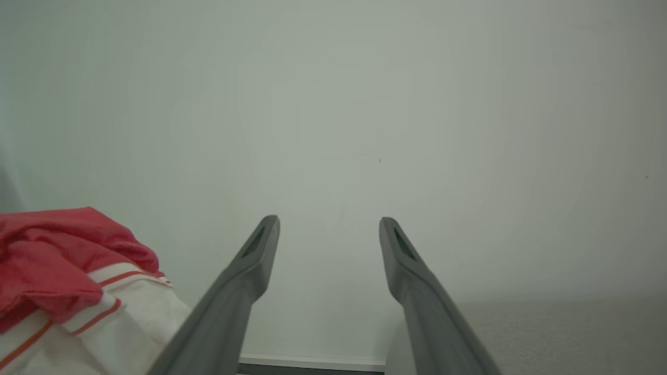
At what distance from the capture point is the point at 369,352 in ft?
2.17

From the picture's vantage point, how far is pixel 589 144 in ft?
1.54

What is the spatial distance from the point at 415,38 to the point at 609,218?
1.781 feet

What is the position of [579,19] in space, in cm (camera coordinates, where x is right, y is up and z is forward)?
(45.0, 34.3, 42.3)

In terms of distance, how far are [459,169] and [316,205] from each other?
0.32 meters

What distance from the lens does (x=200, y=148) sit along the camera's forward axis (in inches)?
23.16

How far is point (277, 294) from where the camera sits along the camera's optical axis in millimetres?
654

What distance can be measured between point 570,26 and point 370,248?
0.57m

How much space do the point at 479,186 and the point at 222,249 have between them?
617 mm

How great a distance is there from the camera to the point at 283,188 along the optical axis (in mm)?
584

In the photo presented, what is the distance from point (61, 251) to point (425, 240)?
566 millimetres

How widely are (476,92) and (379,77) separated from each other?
0.19m

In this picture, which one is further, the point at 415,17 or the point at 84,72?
the point at 84,72

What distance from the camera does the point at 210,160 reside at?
23.30 inches

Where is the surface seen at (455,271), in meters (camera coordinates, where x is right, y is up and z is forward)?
(0.283, -0.145, 0.575)

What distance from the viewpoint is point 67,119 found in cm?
61.7

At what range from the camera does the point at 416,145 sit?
0.52 meters

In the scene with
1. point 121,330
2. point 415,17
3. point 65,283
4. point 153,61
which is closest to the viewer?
point 65,283

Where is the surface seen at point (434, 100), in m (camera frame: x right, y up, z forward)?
(0.203, 0.213, 0.496)

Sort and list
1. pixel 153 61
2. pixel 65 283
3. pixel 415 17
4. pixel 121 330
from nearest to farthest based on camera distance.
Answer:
pixel 65 283, pixel 121 330, pixel 415 17, pixel 153 61

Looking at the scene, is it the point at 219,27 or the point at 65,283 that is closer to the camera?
the point at 65,283

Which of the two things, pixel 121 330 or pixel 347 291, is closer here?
pixel 121 330

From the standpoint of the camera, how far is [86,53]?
569 millimetres
